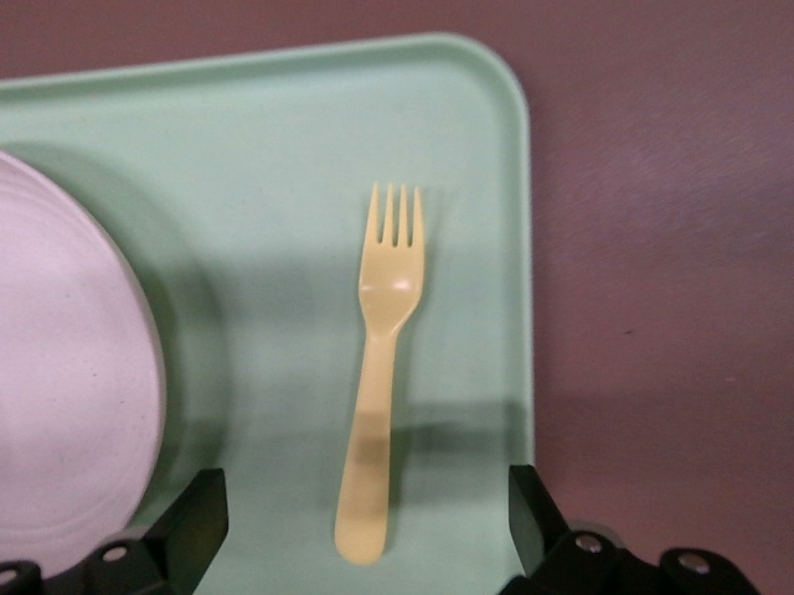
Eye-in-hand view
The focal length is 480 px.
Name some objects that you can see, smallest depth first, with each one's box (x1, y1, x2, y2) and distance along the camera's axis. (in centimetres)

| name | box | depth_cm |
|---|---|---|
| yellow plastic fork | [335, 185, 424, 565] | 18.7 |
| light green tray | [0, 35, 532, 595] | 19.6 |
| pink plate | [0, 152, 164, 575] | 21.5 |

